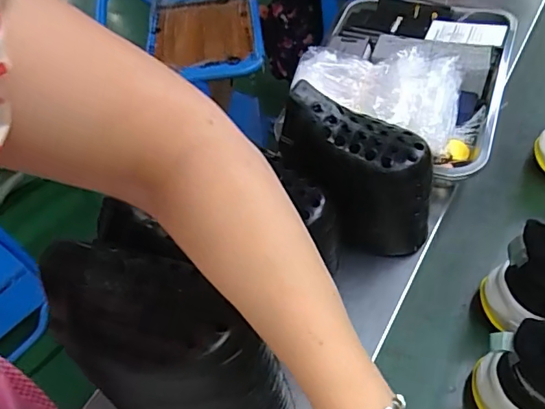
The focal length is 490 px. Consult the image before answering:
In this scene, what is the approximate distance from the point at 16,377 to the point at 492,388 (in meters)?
0.447

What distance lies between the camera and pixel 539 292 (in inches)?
16.42

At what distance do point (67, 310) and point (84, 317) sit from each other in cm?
1.5

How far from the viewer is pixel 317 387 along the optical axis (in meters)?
0.250

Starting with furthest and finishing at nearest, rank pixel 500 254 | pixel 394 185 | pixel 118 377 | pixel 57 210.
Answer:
1. pixel 57 210
2. pixel 500 254
3. pixel 394 185
4. pixel 118 377

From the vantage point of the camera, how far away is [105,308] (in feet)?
1.106

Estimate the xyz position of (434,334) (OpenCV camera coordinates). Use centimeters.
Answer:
(17.7, 14.2, 50.0)

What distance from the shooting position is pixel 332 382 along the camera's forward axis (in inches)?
9.61

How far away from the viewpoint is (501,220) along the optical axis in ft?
1.866

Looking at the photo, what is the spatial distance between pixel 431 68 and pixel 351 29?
225 mm

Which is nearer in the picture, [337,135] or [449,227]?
[337,135]

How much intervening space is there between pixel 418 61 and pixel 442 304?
277mm

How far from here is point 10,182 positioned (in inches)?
61.02

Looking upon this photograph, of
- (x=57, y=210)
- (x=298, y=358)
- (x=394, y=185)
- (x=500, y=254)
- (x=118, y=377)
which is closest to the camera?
(x=298, y=358)

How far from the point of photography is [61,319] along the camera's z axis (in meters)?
0.361

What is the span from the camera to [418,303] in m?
0.510

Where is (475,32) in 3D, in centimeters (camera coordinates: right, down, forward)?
(28.7, -23.5, 69.3)

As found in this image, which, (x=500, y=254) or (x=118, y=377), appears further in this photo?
(x=500, y=254)

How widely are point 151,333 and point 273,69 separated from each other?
130.5 cm

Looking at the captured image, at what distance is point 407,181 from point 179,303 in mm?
235

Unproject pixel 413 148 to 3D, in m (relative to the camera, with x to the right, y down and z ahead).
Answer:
(0.129, -0.048, 0.441)

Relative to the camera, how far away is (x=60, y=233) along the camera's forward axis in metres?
1.589

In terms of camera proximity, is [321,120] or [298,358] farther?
[321,120]
